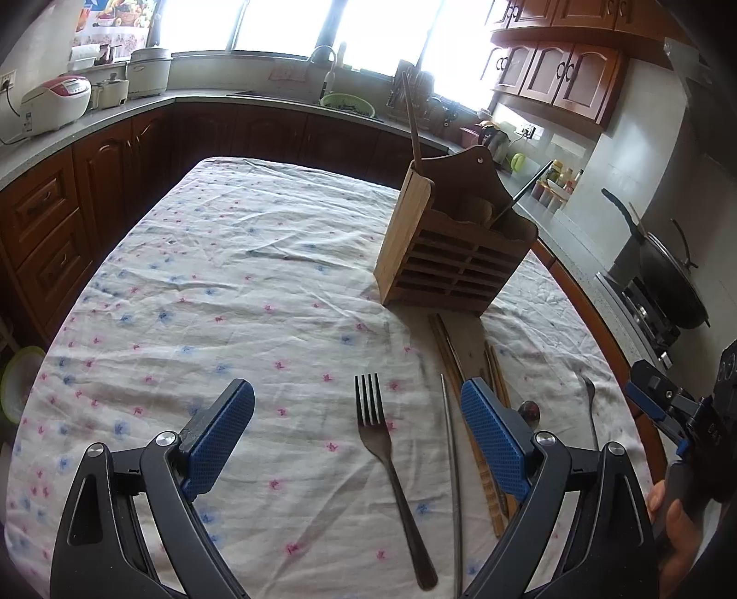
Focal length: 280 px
Q1. i need the depth for point (357, 99)
A1. 1313 millimeters

Q2. How do point (119, 343) and point (459, 112) compare, which is closer to the camera?
A2. point (119, 343)

Q3. Tell me how far into the scene point (143, 226) sits, measured from the camera.
A3. 275 millimeters

Q4. Please report the distance between the lens and point (174, 320).
A4. 206 millimeters

Q5. More than 62 millimeters between the camera and point (359, 503)? Write 1 for yes and 0 for no.
A5. 1

Q6. How far away does point (285, 477) sit from the point where this was shot?
A6. 151 millimeters

